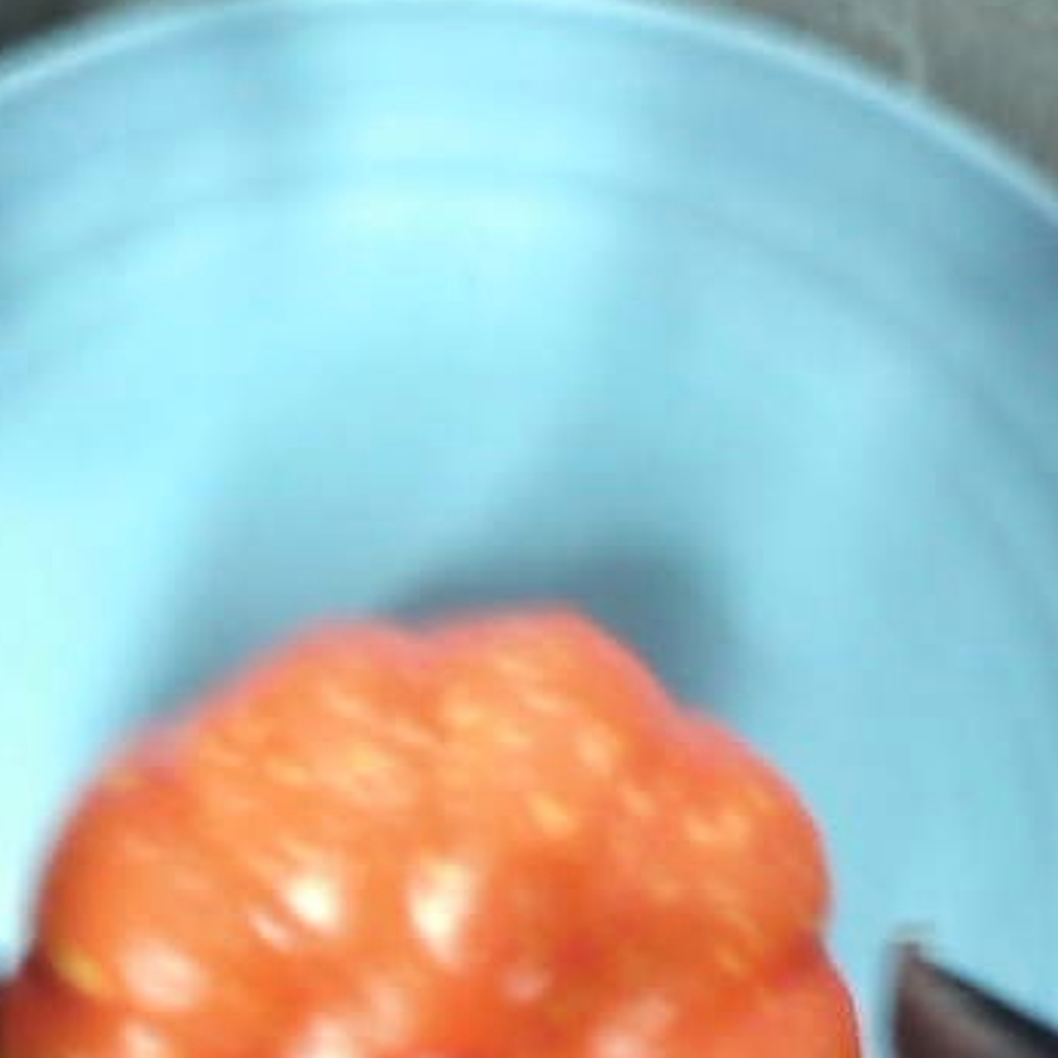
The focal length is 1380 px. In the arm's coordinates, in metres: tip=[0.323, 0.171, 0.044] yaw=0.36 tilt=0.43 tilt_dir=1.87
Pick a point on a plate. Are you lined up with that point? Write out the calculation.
Plate: pixel (253, 317)
Where the gripper would land: (443, 980)
Offset right in the image ≈ -0.022 m
Offset up in the image ≈ 0.075 m
Image right, in the arm's axes = (cos(yaw), sin(yaw)) = (cos(0.36), sin(0.36)) = (0.936, 0.352)
Image up, in the arm's axes = (-sin(yaw), cos(yaw)) = (-0.352, 0.936)
Move = offset right · image right + offset up · image up = -0.022 · (0.936, 0.352) + 0.075 · (-0.352, 0.936) = (-0.047, 0.062) m
Goal = tip + move = (0.323, 0.171) + (-0.047, 0.062) = (0.276, 0.233) m
Length of the move = √((-0.047)² + 0.062²) = 0.078 m
Lined up (within 0.02 m)? 0.078 ≥ 0.02, so no
